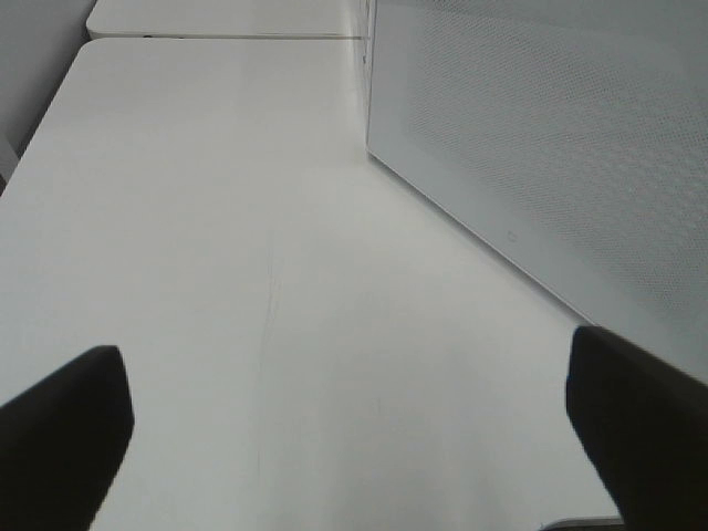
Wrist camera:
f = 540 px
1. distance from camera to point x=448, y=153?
17.3 inches
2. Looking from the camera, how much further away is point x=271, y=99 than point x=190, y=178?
3.4 inches
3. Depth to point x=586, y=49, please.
12.0 inches
